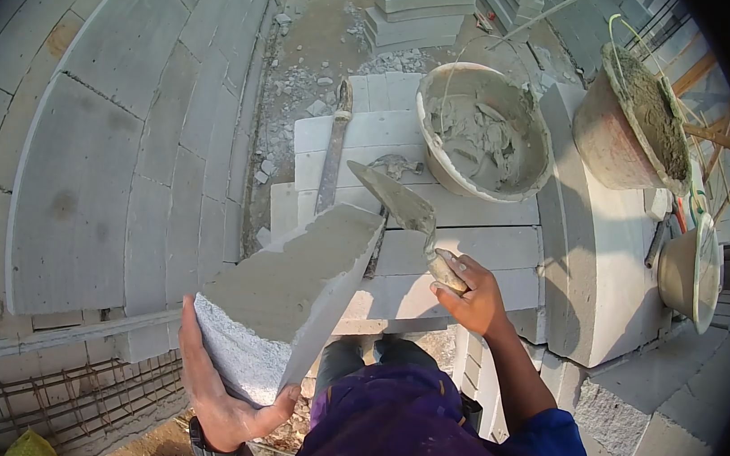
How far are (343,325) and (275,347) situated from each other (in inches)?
24.44

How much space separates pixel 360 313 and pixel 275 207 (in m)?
0.81

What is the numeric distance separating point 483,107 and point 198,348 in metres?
0.62

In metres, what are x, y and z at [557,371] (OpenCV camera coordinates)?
(0.460, 0.317, 0.460)

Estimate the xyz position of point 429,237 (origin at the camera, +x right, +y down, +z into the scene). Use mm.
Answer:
(100, 13, 417)

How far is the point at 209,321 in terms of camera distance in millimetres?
199

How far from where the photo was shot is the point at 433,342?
1304 mm

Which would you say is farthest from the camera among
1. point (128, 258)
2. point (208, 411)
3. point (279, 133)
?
point (279, 133)

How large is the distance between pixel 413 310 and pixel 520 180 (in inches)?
14.08

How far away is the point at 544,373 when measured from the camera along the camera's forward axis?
51.3 centimetres

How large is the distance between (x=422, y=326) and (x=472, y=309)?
0.44 m

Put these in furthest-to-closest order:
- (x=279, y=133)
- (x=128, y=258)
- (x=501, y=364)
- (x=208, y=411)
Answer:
(x=279, y=133) → (x=128, y=258) → (x=501, y=364) → (x=208, y=411)

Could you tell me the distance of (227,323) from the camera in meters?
0.19

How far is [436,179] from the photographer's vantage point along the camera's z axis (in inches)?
24.00

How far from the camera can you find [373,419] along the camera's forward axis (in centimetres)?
33.6

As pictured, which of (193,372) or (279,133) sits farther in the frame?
(279,133)

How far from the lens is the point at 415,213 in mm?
414

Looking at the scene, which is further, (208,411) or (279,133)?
(279,133)

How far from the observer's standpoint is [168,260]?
78.2 centimetres

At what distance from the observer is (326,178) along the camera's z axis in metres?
0.63

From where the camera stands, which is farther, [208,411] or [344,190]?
[344,190]

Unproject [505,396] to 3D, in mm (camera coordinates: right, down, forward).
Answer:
(235, 261, 340)

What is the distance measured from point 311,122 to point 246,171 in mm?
910
